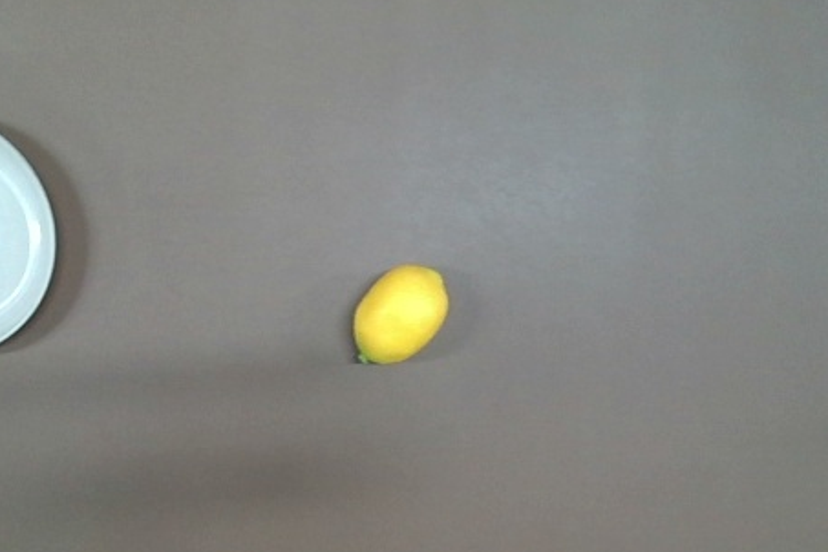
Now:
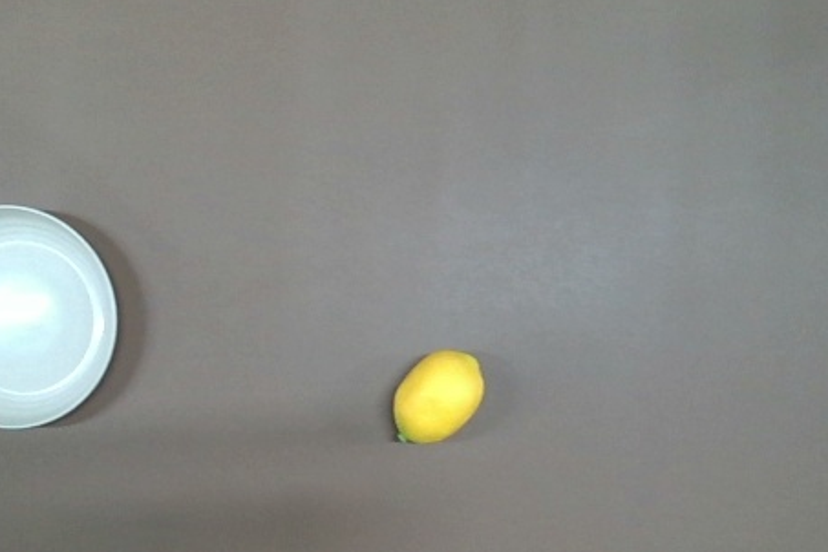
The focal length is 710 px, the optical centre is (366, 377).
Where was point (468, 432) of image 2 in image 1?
[432, 351]
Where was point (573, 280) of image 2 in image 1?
[541, 190]
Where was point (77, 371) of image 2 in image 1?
[15, 294]
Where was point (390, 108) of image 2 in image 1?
[345, 0]
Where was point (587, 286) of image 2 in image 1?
[556, 195]
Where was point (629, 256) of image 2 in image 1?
[600, 164]
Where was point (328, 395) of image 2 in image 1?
[284, 315]
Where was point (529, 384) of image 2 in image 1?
[494, 301]
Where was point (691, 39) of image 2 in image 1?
out of view
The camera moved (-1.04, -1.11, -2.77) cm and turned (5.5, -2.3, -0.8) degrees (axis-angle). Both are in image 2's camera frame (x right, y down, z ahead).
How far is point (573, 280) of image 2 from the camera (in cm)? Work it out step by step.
Same point in image 1: (541, 190)
Lens distortion: small
Without the rotation = (541, 190) rotated by (-5.5, 2.3, 0.8) degrees = (570, 262)
Parallax in y = 262 - 280 = -18 px
Pixels from centre = 262 - 377 = -115 px
Depth = (focal length * move down - pixels from centre * move ahead) / parallax = (710 * (-1.11) - (-115) * (-2.77)) / (-18) = (-788.1 - 318.55) / (-18) = -1106.65 / (-18) = 61.5 cm
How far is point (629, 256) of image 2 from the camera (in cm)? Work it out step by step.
Same point in image 1: (600, 164)
Lens distortion: small
Without the rotation = (600, 164) rotated by (-5.5, 2.3, 0.8) degrees = (629, 237)
Parallax in y = 237 - 256 = -19 px
Pixels from centre = 237 - 377 = -140 px
Depth = (focal length * move down - pixels from centre * move ahead) / parallax = (710 * (-1.11) - (-140) * (-2.77)) / (-19) = (-788.1 - 387.8) / (-19) = -1175.9 / (-19) = 61.9 cm
